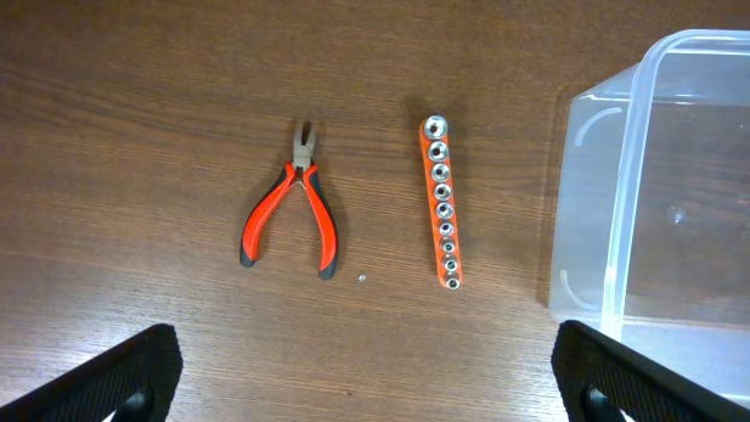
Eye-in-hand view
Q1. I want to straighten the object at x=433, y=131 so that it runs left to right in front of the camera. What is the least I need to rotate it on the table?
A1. 82°

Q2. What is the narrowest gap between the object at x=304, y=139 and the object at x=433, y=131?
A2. 65mm

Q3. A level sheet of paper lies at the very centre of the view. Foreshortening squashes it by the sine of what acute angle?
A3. 85°

